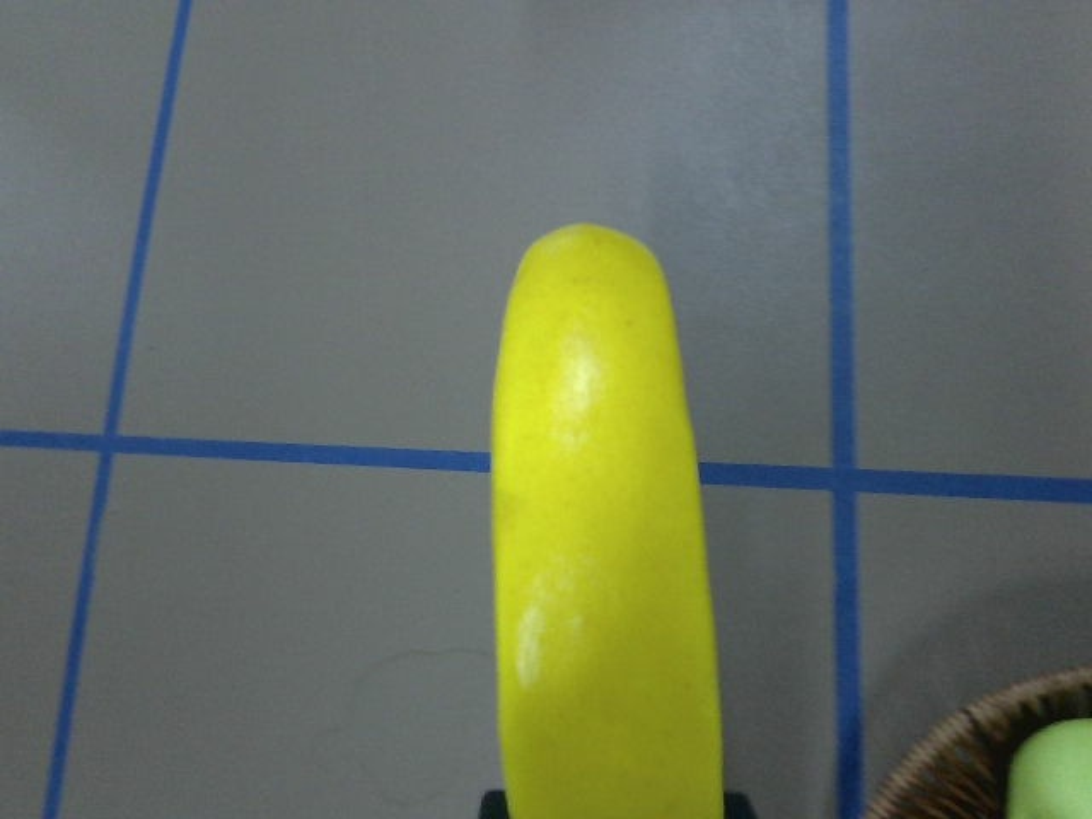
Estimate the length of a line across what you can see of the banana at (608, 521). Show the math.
Actual size ≈ 3.6 cm
Opposite edges: (494, 525), (702, 519)
Size in the image = √((702 − 494)² + (525 − 519)²) = 208 px
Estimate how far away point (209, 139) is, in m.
0.482
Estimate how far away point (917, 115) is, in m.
0.360
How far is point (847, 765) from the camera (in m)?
0.329
